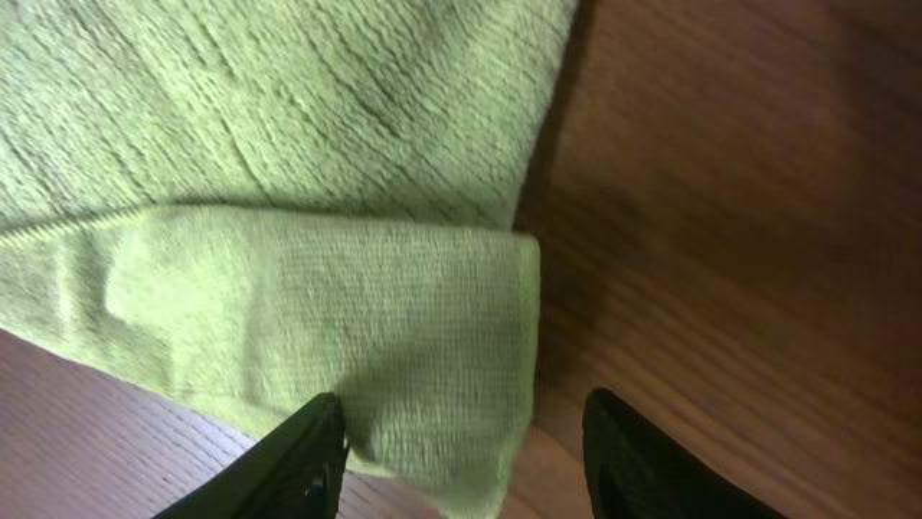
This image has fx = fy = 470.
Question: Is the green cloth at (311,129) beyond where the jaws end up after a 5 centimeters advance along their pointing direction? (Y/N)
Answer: Y

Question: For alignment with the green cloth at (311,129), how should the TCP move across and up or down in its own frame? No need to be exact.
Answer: left 2 inches, up 2 inches

